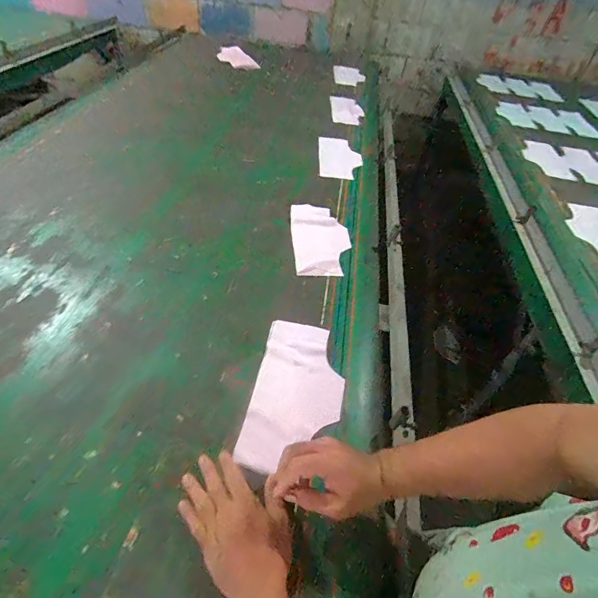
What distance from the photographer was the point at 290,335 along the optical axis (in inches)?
28.08

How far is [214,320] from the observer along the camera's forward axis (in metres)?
0.74

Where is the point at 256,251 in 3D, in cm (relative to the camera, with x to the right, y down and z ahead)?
(-10.3, -11.5, 87.6)

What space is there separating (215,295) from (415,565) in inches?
22.86

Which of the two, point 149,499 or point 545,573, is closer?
point 545,573

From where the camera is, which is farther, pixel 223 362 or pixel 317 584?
pixel 223 362

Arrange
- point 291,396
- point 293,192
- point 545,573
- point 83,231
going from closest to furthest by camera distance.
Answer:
point 545,573 → point 291,396 → point 83,231 → point 293,192

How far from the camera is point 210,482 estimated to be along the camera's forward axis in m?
0.50

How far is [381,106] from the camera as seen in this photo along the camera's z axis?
174.8 centimetres

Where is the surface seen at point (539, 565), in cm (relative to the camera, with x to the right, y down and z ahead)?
(18.4, 20.4, 27.5)

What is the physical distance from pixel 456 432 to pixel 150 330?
565mm

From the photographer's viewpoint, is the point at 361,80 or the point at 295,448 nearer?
the point at 295,448

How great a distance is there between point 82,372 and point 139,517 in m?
0.28

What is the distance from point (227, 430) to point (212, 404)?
0.193ft

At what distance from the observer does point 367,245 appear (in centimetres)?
96.1

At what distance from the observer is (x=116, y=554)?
1.517 feet

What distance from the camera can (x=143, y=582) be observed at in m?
0.45

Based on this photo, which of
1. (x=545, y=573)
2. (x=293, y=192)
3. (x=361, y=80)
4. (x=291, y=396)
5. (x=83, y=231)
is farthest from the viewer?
(x=361, y=80)

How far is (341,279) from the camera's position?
2.815 feet

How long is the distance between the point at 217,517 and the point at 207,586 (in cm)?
8.0

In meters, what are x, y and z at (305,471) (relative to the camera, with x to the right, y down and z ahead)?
(0.008, 0.209, 0.434)

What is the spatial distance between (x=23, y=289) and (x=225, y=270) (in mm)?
416

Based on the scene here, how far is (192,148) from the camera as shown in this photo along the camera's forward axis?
1.22 metres
